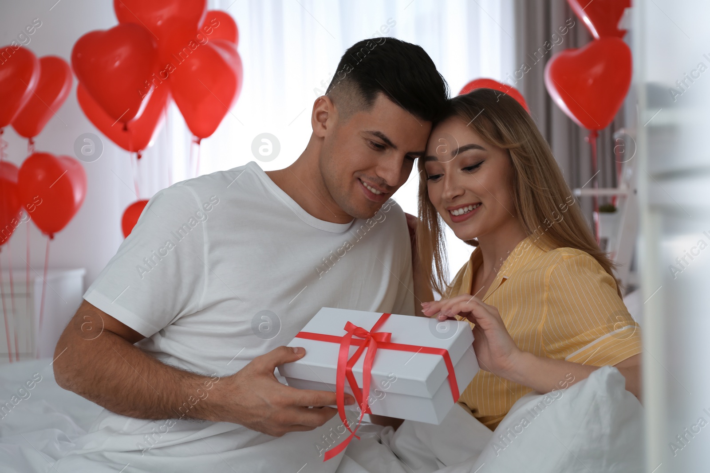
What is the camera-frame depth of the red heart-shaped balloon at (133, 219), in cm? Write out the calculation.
Edge pixels: (145, 199), (124, 237)
Real size parallel to the image plane ≈ 20.5 cm
Size in the image = √((145 − 124)² + (237 − 199)²) = 43 px
Focal length ≈ 540 px
Distance = focal length × real size ÷ size in the image = 540 × 20.5 ÷ 43 = 257.4 cm
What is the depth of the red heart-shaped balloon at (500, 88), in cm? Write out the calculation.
Edge pixels: (459, 91), (529, 110)
Real size parallel to the image plane ≈ 26.6 cm
Size in the image = √((529 − 459)² + (110 − 91)²) = 73 px
Distance = focal length × real size ÷ size in the image = 540 × 26.6 ÷ 73 = 196.8 cm
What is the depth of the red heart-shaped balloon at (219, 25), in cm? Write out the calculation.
Edge pixels: (199, 29), (238, 29)
Real size parallel to the image plane ≈ 20.1 cm
Size in the image = 238 − 199 = 39 px
Distance = focal length × real size ÷ size in the image = 540 × 20.1 ÷ 39 = 278.3 cm
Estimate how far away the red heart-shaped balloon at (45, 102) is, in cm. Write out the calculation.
Edge pixels: (62, 58), (27, 137)
Real size parallel to the image plane ≈ 39.9 cm
Size in the image = √((62 − 27)² + (137 − 58)²) = 86 px
Distance = focal length × real size ÷ size in the image = 540 × 39.9 ÷ 86 = 250.5 cm
